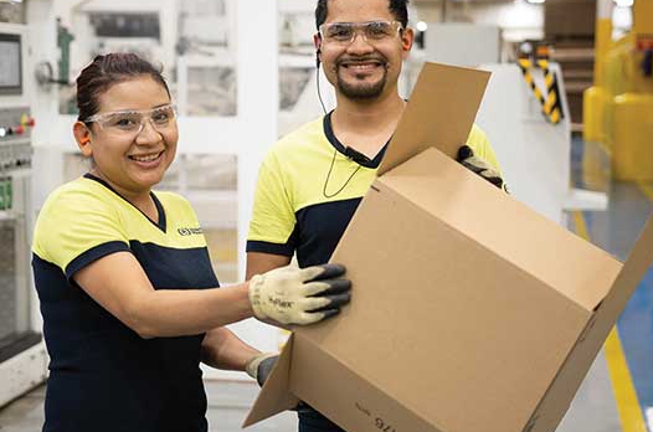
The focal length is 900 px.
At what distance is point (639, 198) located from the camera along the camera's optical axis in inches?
420

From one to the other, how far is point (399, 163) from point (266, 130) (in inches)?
104

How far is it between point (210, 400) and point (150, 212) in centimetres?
272

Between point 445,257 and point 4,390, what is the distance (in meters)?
3.26

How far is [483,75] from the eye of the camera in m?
1.73

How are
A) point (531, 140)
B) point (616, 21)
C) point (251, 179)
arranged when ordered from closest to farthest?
point (251, 179) < point (531, 140) < point (616, 21)

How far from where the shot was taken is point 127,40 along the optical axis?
8.82 metres

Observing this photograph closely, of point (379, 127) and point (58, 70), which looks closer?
point (379, 127)

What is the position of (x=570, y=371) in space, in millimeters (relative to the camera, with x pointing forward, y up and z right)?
(1519, -260, 408)

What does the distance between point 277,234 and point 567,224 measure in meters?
6.86

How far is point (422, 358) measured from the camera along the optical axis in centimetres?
147

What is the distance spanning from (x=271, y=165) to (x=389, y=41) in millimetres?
358

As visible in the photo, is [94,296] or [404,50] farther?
[404,50]

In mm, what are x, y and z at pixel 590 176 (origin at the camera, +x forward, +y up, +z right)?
(12696, 549, 3695)

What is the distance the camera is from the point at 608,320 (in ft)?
5.23

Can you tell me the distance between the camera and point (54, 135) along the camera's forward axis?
4387 millimetres

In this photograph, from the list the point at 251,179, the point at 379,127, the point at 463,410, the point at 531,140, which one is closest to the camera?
the point at 463,410

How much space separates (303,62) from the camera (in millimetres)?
5270

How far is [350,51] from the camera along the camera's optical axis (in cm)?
182

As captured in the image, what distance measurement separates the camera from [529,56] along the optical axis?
6.18m

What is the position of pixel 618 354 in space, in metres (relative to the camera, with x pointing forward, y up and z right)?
(5.14, -0.78, 1.65)

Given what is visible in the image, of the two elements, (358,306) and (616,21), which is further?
(616,21)

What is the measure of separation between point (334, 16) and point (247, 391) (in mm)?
2892
